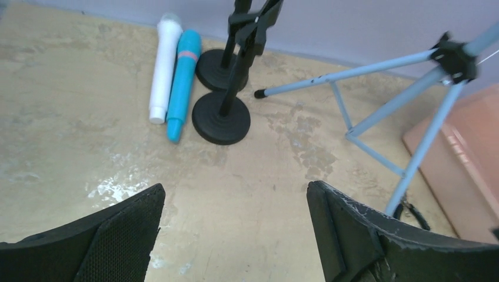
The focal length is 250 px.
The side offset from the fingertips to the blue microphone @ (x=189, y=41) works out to 11 cm to the left.
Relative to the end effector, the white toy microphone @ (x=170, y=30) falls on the left.
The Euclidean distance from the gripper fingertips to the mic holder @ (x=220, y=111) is 32 cm.
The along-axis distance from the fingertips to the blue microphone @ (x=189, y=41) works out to 39 cm.
